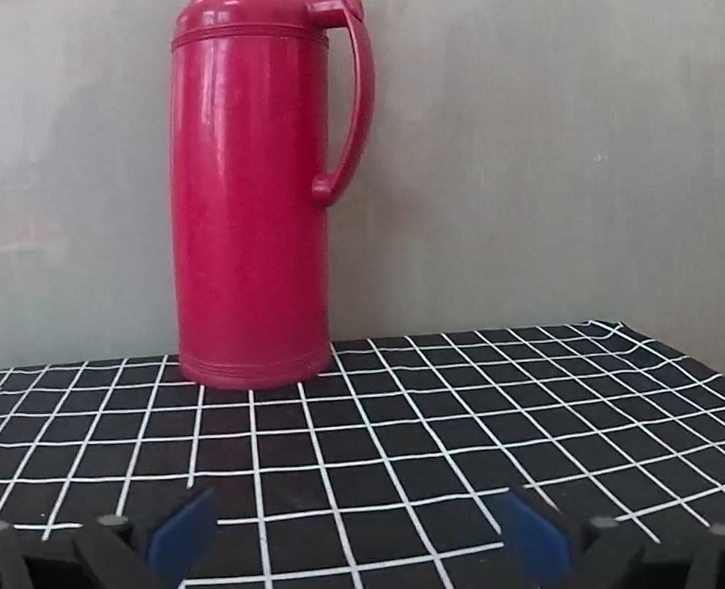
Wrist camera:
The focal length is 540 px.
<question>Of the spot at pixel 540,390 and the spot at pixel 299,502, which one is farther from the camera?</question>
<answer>The spot at pixel 540,390.</answer>
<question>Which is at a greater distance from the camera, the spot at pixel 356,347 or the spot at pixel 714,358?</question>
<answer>The spot at pixel 714,358.</answer>
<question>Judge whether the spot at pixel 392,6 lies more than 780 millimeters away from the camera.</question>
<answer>No.</answer>
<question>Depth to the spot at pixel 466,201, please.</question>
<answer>About 552 millimeters.</answer>
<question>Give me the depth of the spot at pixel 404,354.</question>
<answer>About 491 millimeters.</answer>
